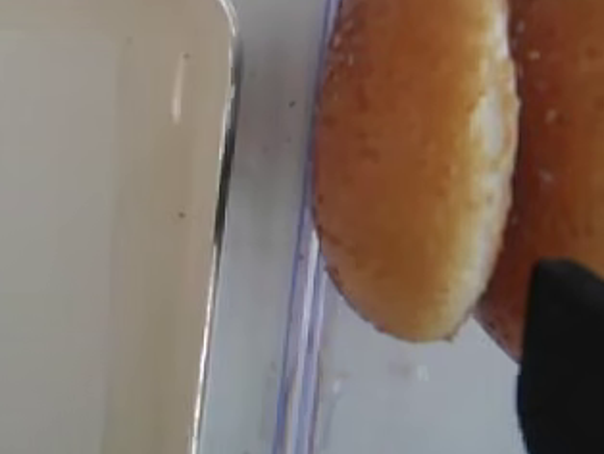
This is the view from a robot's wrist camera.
Q1. Please report the distance between the lens and the surface at (204, 428). I need it in centimetres.
A1. The camera is separated from the surface at (204, 428) by 26.9 centimeters.

Q2. The surface at (156, 393) closer than 19 centimeters to the lens? Write 1 for yes and 0 for no.
A2. 0

Q3. Give me the range from the camera to the surface at (491, 241). I need it in centimetres.
A3. The distance between the lens and the surface at (491, 241) is 16.3 centimeters.

Q4. Give me the range from the camera to the surface at (145, 12). I need it in centimetres.
A4. The distance between the lens and the surface at (145, 12) is 24.9 centimeters.

